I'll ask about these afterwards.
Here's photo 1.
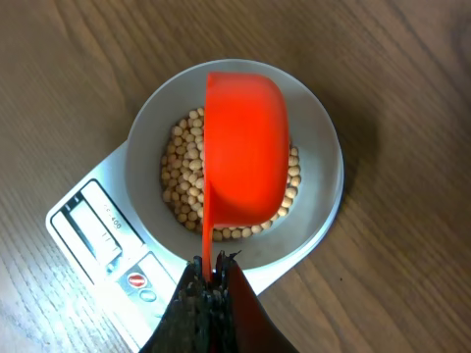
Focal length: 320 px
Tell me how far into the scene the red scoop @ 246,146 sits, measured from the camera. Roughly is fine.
10 cm.
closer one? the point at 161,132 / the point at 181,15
The point at 161,132, by the look of it.
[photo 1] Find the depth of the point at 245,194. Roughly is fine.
About 10 cm from the camera.
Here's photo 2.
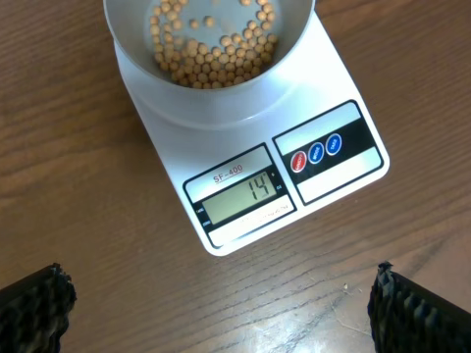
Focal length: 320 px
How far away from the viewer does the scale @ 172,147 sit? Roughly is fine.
Maybe 23 cm.
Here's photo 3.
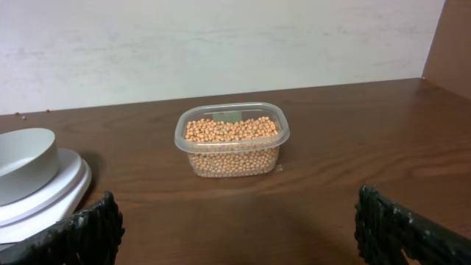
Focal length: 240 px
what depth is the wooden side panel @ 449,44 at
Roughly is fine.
Approximately 55 cm.
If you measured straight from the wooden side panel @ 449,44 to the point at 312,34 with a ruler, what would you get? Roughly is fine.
Just about 32 cm.
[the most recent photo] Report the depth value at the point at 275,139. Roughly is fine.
The camera is 31 cm from the point at 275,139.
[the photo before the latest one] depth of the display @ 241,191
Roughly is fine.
Roughly 23 cm from the viewpoint.
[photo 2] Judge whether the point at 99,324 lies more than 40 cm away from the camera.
No.
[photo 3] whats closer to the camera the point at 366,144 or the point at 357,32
The point at 366,144 is in front.
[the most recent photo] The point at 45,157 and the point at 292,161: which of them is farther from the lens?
My answer is the point at 292,161.
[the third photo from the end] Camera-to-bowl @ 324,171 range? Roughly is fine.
Somewhere near 19 cm.
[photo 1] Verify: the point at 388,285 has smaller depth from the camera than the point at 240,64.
No.
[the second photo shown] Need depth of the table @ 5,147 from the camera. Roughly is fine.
The camera is 25 cm from the table @ 5,147.
